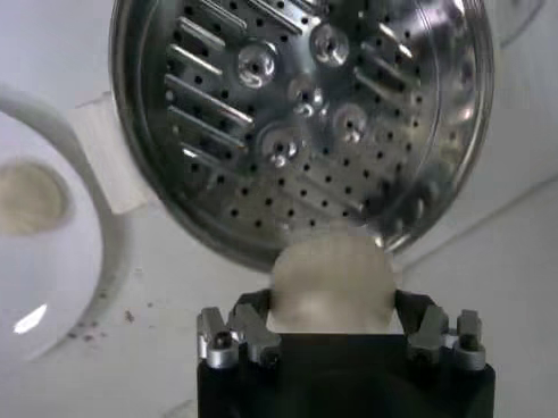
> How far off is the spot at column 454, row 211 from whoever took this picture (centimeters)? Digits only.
56.5
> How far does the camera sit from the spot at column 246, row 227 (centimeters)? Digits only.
35.6
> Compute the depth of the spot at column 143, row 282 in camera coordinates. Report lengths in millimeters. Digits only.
505
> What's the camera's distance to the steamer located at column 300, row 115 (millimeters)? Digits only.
349
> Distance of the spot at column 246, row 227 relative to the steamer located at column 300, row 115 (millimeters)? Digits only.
117
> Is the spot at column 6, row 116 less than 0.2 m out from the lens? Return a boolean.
False
